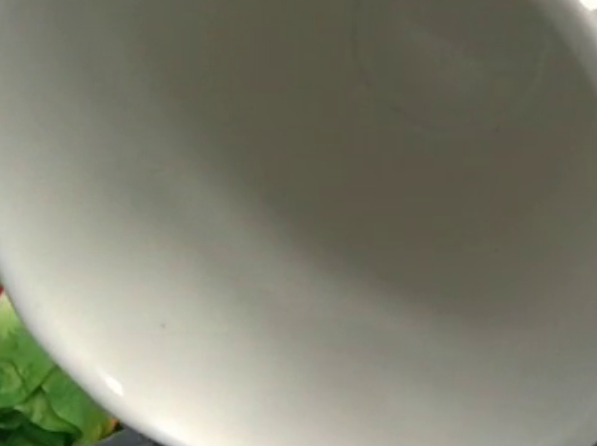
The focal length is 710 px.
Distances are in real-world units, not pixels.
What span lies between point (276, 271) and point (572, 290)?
3.9 cm

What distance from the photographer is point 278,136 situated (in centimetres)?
9.3

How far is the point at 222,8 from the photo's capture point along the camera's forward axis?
81 mm

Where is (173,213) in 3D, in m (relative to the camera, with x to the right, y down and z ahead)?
(-0.016, -0.001, 0.094)

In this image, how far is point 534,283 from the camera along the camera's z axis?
8.1 centimetres

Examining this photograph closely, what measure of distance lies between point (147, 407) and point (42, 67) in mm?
42

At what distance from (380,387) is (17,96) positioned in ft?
0.176

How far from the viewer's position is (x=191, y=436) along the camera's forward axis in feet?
0.304

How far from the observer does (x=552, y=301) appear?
0.079 m

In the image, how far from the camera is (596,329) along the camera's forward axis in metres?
0.073

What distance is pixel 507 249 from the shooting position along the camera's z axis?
8.4 centimetres

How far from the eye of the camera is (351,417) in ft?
0.298

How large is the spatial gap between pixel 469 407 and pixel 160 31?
0.057 metres

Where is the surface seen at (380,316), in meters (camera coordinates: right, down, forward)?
(0.011, 0.013, 0.095)

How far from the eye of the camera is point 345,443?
8.9 centimetres

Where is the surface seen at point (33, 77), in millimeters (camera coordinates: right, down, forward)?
(-27, -15, 79)
